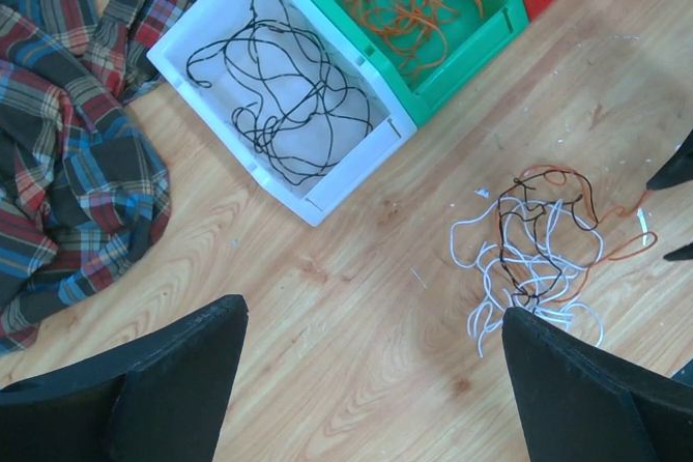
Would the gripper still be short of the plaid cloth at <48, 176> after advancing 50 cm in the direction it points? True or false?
False

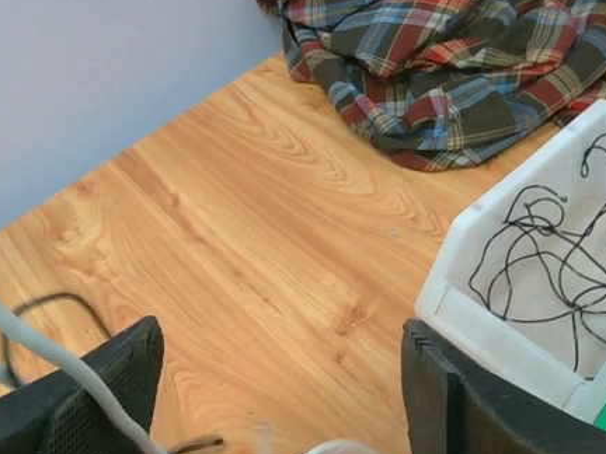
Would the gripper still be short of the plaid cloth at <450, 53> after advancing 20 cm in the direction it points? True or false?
True

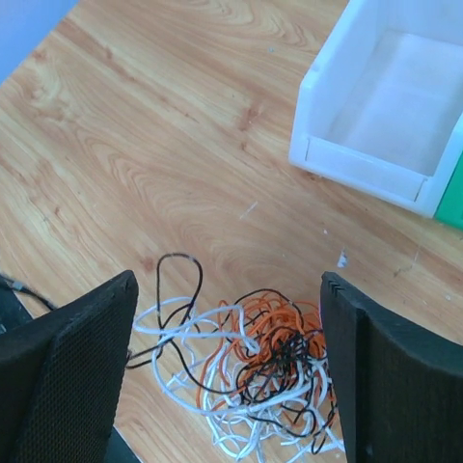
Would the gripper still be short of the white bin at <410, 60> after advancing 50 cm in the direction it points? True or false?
False

